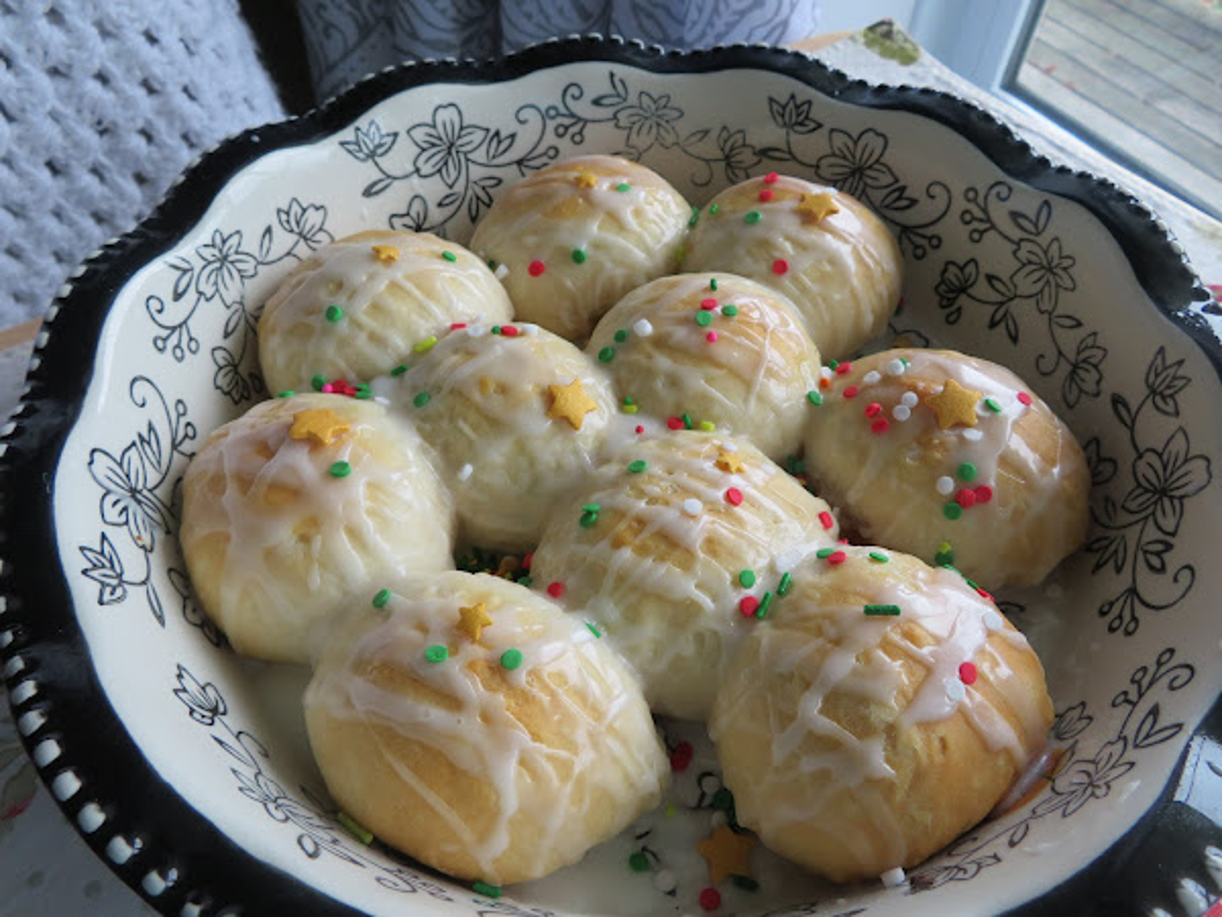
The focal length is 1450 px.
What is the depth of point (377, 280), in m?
0.327
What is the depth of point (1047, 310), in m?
0.342
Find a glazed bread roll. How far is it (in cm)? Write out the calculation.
Position in the image: (481, 728)
Edges: (318, 663), (656, 797)
Apparent size = √((656 − 318)² + (797 − 663)²) = 364 px
Actual size ≈ 6.6 cm
Distance = focal length × actual size / apparent size = 1450 × 6.6 / 364 = 26.3 cm
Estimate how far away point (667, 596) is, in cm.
28.0
